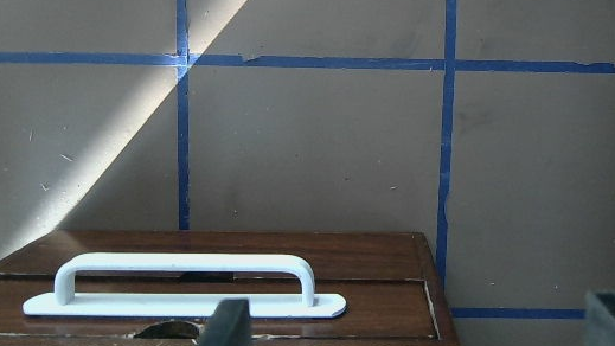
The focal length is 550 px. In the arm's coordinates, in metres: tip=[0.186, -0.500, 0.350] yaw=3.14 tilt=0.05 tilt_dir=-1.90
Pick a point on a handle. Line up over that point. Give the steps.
Handle: pixel (88, 262)
Going straight down, the gripper lands at: (383, 150)
Offset right in the image ≈ -0.193 m
Offset up in the image ≈ -0.045 m
Image right, in the arm's axes = (cos(yaw), sin(yaw)) = (cos(3.14), sin(3.14)) = (-1.000, 0.002)
Image up, in the arm's axes = (-sin(yaw), cos(yaw)) = (-0.002, -1.000)
Move = offset right * image right + offset up * image up = -0.193 * (-1.000, 0.002) + (-0.045) * (-0.002, -1.000) = (0.193, 0.045) m
Goal = tip + move = (0.186, -0.500) + (0.193, 0.045) = (0.379, -0.455) m
Distance to move = sqrt(0.193^2 + 0.045^2) = 0.198 m
Already lined up (within 0.02 m)? 0.198 >= 0.02, so no
